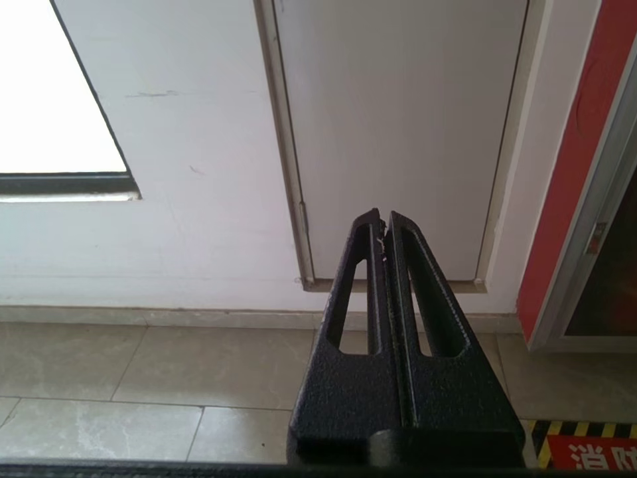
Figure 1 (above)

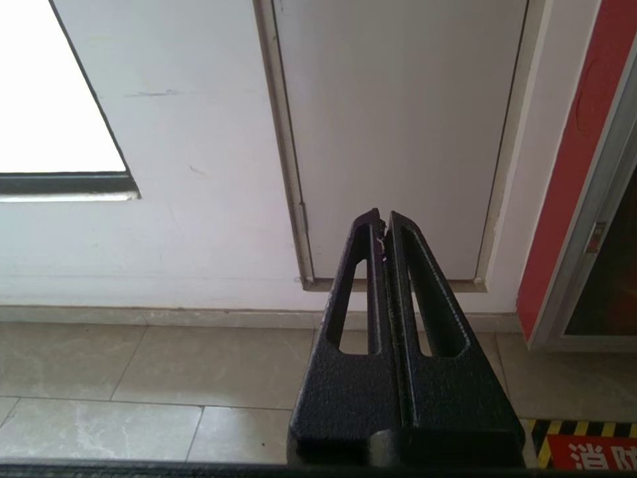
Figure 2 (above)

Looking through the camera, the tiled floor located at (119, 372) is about 143.2 cm away.
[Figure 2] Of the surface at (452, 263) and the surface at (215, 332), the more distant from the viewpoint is the surface at (215, 332).
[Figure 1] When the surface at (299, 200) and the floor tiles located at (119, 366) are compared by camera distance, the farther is the floor tiles located at (119, 366).
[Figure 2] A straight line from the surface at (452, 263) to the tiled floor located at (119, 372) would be 111.5 cm long.
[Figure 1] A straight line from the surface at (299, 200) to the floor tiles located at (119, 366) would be 83.8 cm long.
